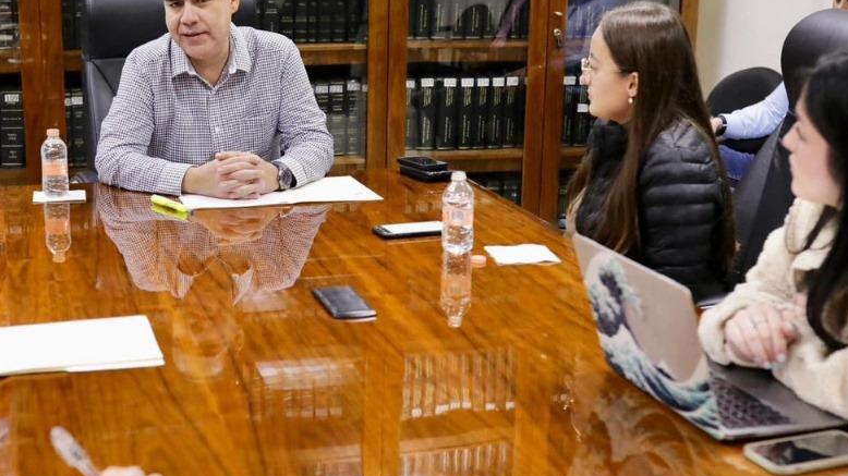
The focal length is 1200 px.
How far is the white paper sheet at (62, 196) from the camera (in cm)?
293.9
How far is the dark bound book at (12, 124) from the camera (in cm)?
415.6
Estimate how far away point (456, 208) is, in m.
2.395
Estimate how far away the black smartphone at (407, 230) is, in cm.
252.3
